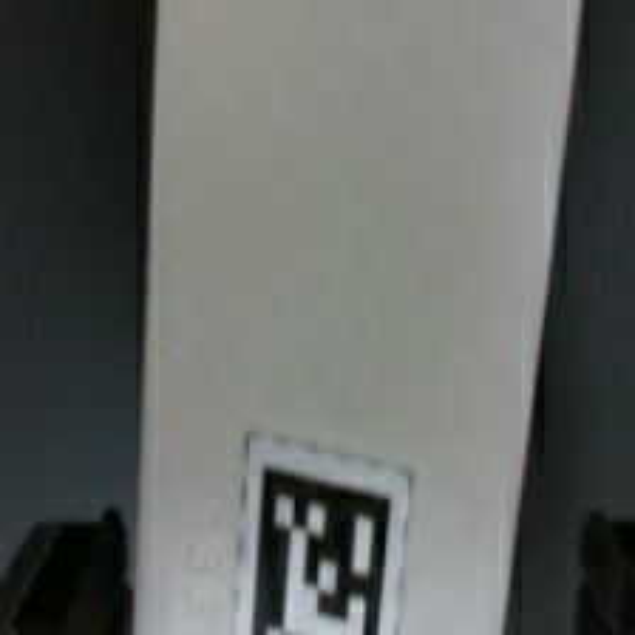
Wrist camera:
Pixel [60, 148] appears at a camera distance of 94 millimeters.
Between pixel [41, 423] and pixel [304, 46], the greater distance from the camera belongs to pixel [41, 423].
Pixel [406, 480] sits 67 millimeters from the camera.
